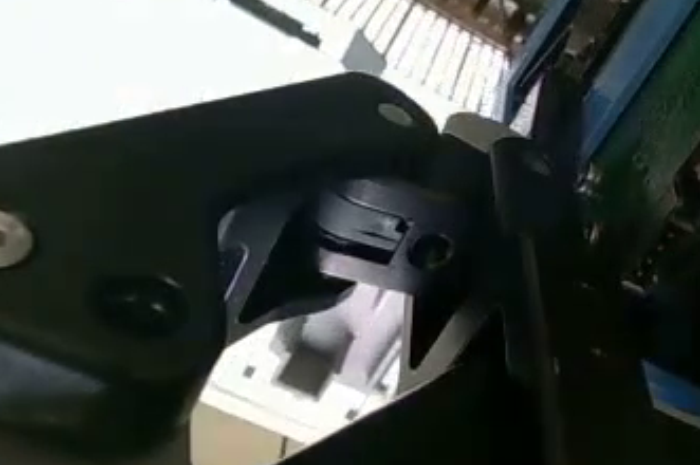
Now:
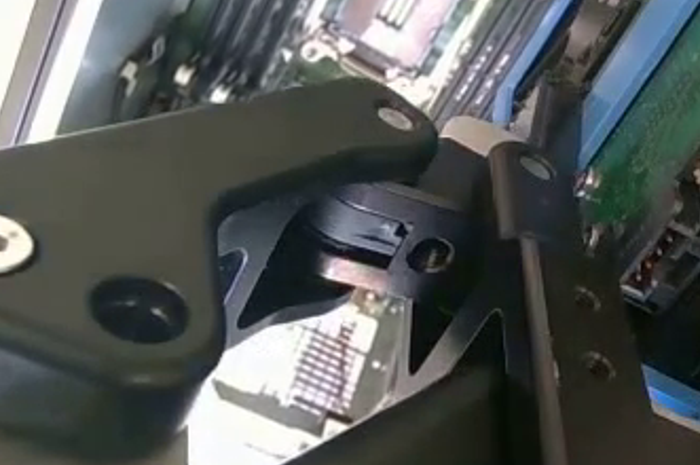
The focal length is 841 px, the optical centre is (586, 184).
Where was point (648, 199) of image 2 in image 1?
moved
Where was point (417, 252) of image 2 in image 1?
on the gripper
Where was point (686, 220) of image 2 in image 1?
moved
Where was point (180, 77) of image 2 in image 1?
out of view
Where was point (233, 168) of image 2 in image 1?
on the gripper
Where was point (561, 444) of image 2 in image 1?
on the gripper
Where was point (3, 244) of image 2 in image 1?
on the gripper
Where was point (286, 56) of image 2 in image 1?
out of view
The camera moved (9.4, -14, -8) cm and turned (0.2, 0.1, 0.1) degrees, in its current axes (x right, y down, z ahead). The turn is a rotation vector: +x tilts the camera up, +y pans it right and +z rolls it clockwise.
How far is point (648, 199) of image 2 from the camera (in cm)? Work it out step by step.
Same point in image 1: it moved, so can't triangulate
Estimated depth ≈ 11.8 cm
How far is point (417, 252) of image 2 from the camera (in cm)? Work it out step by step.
Same point in image 1: it moves with the camera, so can't triangulate
Estimated depth ≈ 11.0 cm
